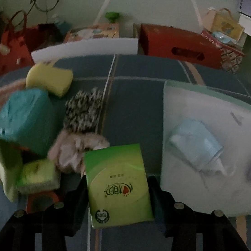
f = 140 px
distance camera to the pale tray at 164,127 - 21.7 cm
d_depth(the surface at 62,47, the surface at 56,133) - 19.6 cm
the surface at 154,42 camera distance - 44.2 cm
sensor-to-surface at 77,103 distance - 21.4 cm
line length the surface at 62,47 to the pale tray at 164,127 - 43.7 cm
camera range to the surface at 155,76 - 31.4 cm
